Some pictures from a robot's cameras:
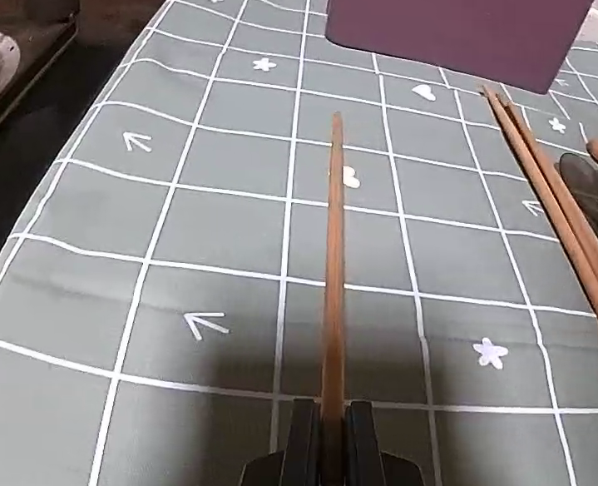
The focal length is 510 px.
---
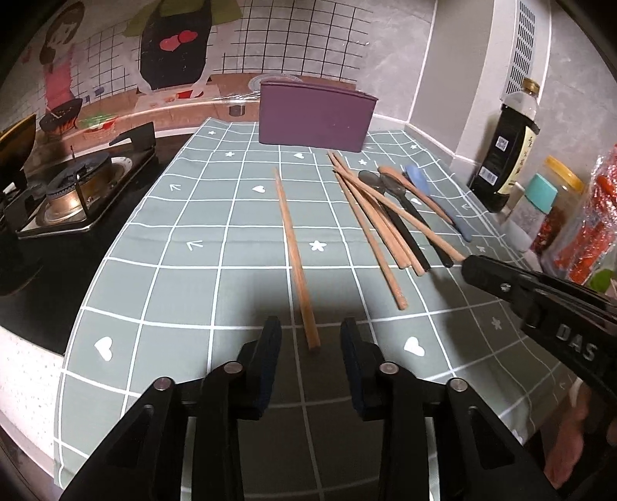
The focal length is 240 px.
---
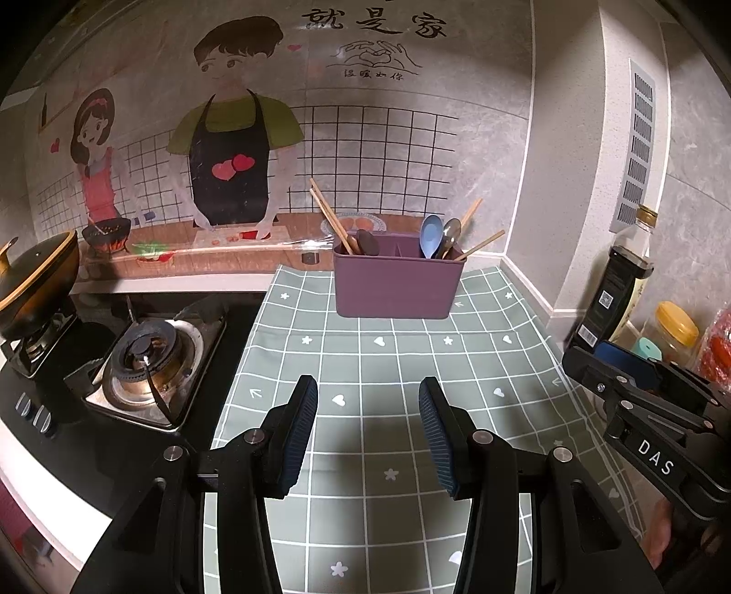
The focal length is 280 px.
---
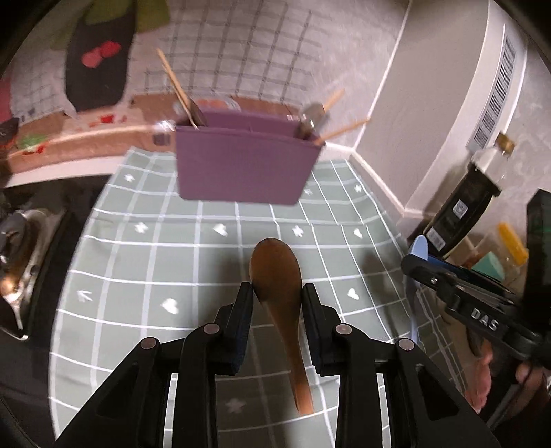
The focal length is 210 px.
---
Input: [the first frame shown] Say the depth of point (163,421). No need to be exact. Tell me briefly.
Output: Maybe 14 cm.
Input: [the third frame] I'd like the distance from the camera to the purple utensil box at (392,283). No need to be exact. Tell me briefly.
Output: 39 cm or so.
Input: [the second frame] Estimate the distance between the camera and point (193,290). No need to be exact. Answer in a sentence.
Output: Point (193,290) sits about 15 cm away.
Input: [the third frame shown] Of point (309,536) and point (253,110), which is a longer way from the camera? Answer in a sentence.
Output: Point (253,110) is the farther one.
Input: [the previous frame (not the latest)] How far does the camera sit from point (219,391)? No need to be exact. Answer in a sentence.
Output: It's about 29 cm away.
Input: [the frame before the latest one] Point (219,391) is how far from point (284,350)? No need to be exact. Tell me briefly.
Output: ~10 cm
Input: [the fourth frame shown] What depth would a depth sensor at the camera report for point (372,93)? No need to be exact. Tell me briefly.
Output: 33 cm.
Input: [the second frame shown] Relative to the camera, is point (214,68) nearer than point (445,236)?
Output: No
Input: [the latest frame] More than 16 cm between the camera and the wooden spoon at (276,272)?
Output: No
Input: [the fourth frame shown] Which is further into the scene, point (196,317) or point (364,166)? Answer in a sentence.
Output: Point (364,166) is further.
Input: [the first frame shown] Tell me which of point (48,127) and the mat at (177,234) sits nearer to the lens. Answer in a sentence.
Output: The mat at (177,234) is nearer.
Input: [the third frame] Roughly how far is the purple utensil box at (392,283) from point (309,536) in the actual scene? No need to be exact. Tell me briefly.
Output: approx 33 cm
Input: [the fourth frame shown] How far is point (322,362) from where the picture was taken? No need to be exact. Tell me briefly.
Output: Close to 6 cm.
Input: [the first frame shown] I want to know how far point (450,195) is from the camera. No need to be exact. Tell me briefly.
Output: 24 cm, roughly.
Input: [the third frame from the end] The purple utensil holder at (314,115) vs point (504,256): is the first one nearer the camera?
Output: No
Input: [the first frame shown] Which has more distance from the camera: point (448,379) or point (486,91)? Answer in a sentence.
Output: I'd go with point (486,91).
